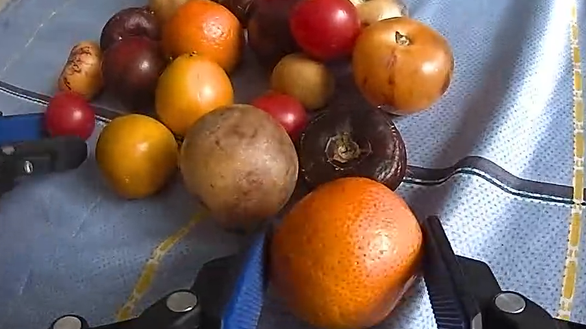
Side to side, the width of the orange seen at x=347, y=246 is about 4 cm.
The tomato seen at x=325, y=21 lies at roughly 17 cm from the camera.
